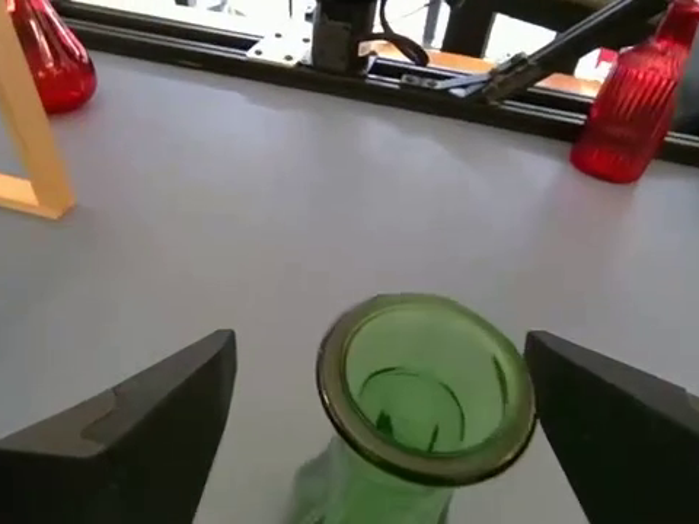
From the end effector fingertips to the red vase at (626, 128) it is 348 millimeters.
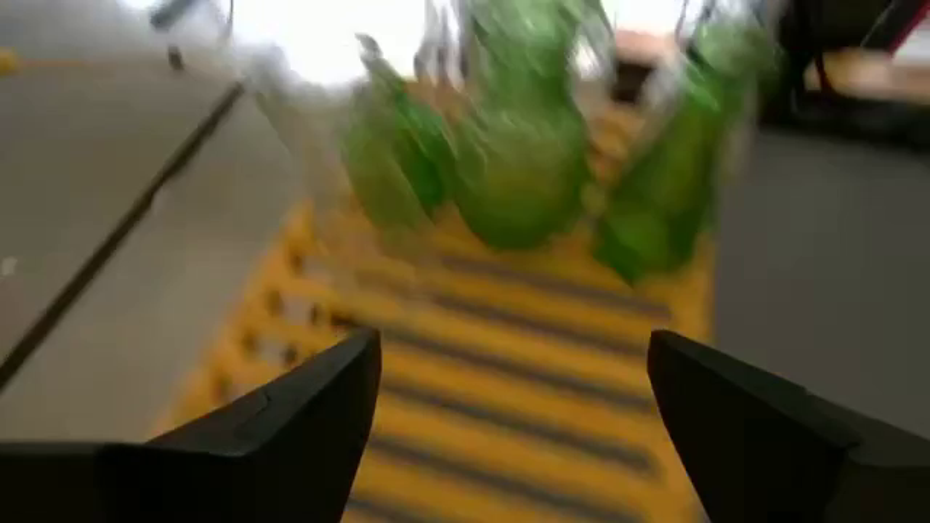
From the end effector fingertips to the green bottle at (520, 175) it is 131 millimeters.
